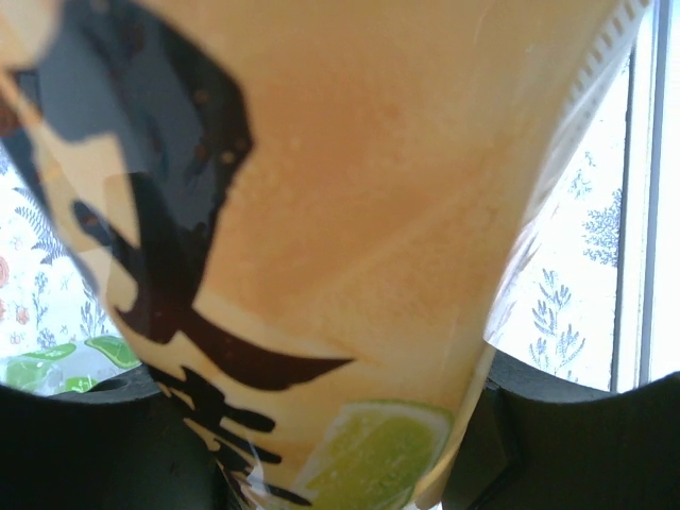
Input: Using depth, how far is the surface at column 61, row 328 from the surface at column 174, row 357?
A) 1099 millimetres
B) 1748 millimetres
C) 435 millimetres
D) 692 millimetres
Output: C)
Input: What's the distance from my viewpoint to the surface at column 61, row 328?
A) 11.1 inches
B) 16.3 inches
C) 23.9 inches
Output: B)
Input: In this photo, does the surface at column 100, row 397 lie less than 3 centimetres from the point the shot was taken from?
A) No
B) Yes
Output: A)
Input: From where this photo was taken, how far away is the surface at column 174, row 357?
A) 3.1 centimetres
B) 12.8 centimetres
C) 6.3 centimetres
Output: C)
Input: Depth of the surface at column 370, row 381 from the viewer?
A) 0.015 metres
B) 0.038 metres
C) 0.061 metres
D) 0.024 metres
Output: C)
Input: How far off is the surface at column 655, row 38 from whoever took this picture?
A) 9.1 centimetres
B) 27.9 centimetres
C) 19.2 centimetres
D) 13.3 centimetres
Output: B)
